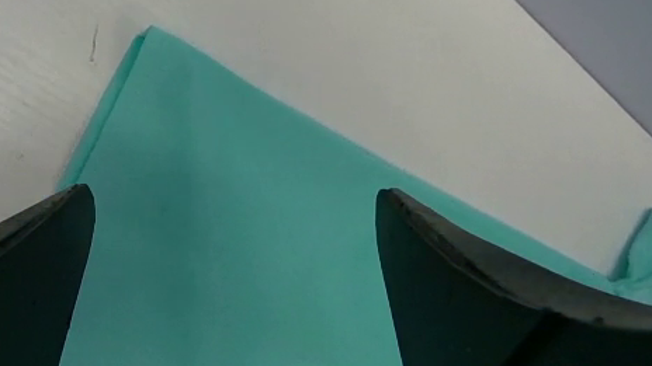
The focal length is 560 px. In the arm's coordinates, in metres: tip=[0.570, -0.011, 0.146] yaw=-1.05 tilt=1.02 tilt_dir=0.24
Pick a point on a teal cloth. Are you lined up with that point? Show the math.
Teal cloth: at (231, 341)
Spot straight below the gripper: (139, 187)
Gap right in the image: about 0.049 m
Gap up in the image: about -0.078 m
Image right, in the arm's axes = (cos(yaw), sin(yaw)) = (cos(-1.05), sin(-1.05)) = (0.498, -0.867)
Image up, in the arm's axes = (-sin(yaw), cos(yaw)) = (0.867, 0.498)
Move = gap right * image right + gap up * image up = 0.049 * (0.498, -0.867) + (-0.078) * (0.867, 0.498) = (-0.043, -0.081) m
Target = tip + move = (0.570, -0.011) + (-0.043, -0.081) = (0.527, -0.092) m
Distance to move = sqrt((-0.043)^2 + (-0.081)^2) = 0.092 m
Lined up (within 0.02 m)? 0.092 >= 0.02, so no
